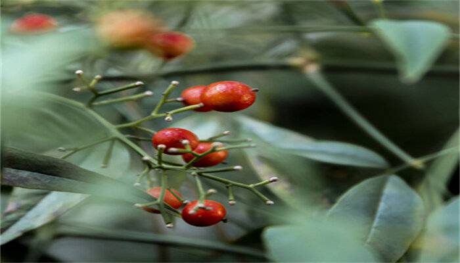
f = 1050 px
1. From where this photo was taken, how far away is the small green stem seen at 238,185? [inches] A rough figure will do. Digits only.
6
2. As seen in the photo, which lies farther from the camera: the green branch with berries or the green leaf seen at 311,145?
green leaf
